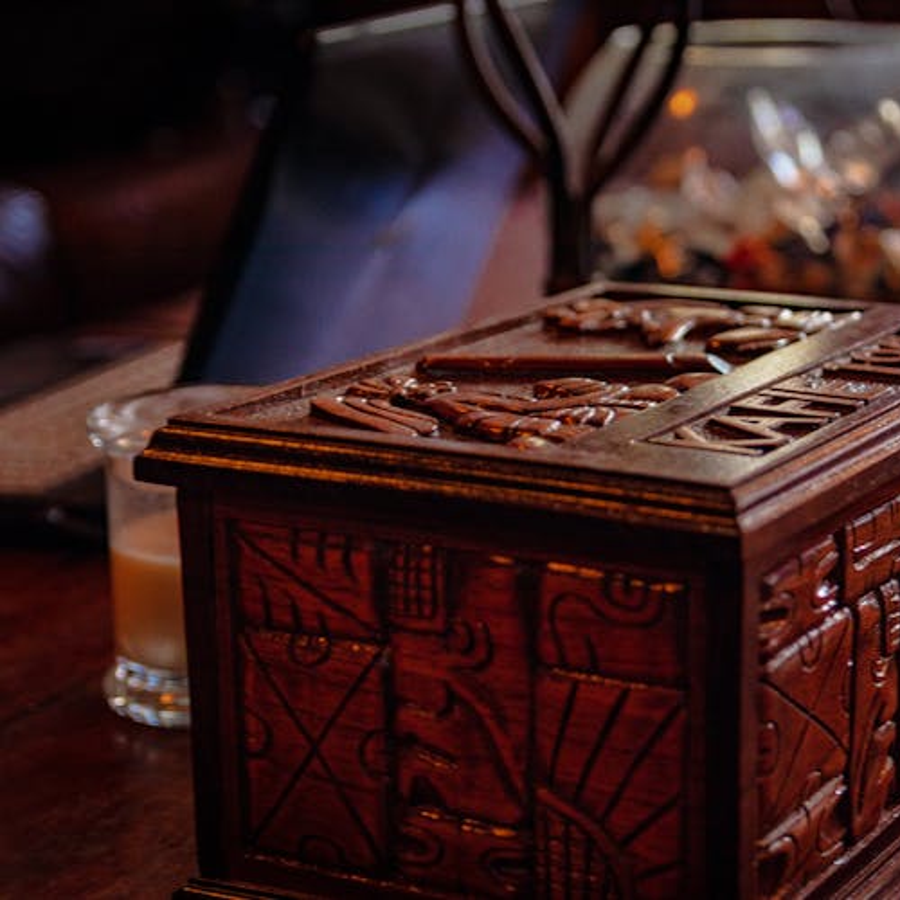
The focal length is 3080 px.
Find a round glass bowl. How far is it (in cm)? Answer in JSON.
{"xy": [807, 164], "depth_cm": 145.0}
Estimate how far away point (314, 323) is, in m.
1.097
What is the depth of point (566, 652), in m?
0.726
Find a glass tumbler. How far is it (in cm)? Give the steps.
Pixel: (144, 558)
Edges: (144, 396), (148, 724)
Apparent span = √((148 − 144)² + (724 − 396)²) = 328 px
Physical span ≈ 9.6 cm
Depth = focal length × physical span ÷ apparent span = 3080 × 9.6 ÷ 328 = 90.1 cm
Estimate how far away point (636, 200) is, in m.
1.393
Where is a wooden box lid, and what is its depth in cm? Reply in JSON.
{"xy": [634, 405], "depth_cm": 78.2}
